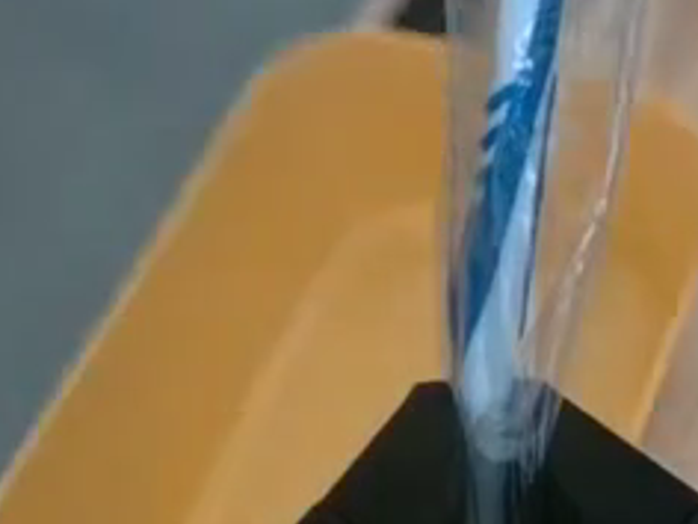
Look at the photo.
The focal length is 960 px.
Of point [16, 119] and point [655, 193], which one is farther from the camera?
Answer:
Point [16, 119] is deeper.
How far is point [403, 350] from me, looking through this camera? (in cm)
Answer:
Around 32.4 cm.
How far are point [255, 412] and point [66, 333] from each other? (in cm)
Answer:
It's about 114.7 cm.
How far is point [16, 119] located from point [320, 196]? (in cm)
Answer:
roughly 144.7 cm
closer one? point [320, 196] / point [66, 333]
Answer:
Point [320, 196], by the look of it.
Not the pixel distance, the real one: how far is point [403, 350] from point [261, 288]? (in cm)
Answer:
That's roughly 5.2 cm.
How far off is point [255, 412] from whoever took this picture? (in cm)
Answer:
32.4 cm or so.
depth from camera for point [261, 288]
(in cm)
Answer:
Somewhere near 31.7 cm.
